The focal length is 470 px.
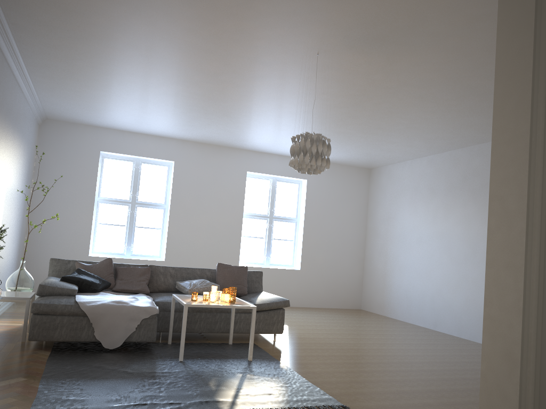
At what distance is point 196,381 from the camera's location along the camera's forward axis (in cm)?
359

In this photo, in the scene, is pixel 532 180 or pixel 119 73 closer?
pixel 532 180

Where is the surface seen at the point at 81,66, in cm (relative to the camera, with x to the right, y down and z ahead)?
(-200, -152, 494)

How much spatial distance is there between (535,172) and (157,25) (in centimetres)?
331

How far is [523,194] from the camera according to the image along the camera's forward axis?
1388 mm

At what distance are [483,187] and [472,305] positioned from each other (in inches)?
65.6

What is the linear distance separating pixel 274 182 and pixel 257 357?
192 inches

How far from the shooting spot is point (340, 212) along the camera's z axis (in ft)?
30.2

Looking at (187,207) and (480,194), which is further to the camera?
(187,207)

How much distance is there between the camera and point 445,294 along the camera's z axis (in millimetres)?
7141

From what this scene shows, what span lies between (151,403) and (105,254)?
17.3 ft

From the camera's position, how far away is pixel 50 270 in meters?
5.29

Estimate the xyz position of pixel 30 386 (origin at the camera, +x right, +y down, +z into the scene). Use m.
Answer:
(-1.63, 1.17, 3.18)

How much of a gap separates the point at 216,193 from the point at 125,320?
4264mm

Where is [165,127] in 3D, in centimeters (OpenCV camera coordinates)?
(-167, -132, 732)

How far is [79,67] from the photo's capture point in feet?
16.4

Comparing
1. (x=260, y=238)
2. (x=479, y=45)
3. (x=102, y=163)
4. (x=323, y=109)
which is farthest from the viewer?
(x=260, y=238)

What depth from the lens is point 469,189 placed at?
6.90 m

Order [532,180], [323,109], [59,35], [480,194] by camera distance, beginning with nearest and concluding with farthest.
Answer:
[532,180] < [59,35] < [323,109] < [480,194]

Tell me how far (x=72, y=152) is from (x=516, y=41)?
7.27 m

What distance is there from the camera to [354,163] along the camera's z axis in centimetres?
898

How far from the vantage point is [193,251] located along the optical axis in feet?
26.8
